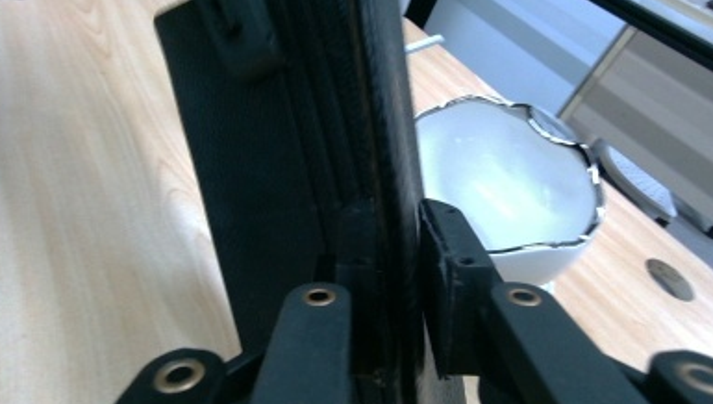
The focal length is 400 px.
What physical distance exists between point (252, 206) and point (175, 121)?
0.769 feet

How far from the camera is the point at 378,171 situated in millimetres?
81

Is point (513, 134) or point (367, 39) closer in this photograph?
point (367, 39)

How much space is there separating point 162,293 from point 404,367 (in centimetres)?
18.2

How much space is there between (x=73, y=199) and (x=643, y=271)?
0.473 m

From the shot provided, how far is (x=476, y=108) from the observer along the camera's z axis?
0.283 meters

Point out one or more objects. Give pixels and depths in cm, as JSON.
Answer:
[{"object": "case", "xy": [319, 125], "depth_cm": 11.3}, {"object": "bowl", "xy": [504, 191], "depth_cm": 29.9}]

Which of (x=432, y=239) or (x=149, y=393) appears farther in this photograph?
(x=432, y=239)

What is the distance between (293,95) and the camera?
11.1 cm

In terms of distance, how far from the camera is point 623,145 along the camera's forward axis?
1274 millimetres

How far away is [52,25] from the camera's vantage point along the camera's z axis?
36.0 centimetres

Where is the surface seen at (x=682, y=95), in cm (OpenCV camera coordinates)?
(92.0, -30.1, 111.4)

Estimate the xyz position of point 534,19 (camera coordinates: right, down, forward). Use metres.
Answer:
(0.627, -0.643, 1.407)

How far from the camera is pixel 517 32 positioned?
4.794 feet

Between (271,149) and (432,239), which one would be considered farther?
(271,149)

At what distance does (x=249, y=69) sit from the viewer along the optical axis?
10.5 centimetres

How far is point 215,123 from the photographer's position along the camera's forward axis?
121mm

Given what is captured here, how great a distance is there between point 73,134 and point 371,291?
291 millimetres
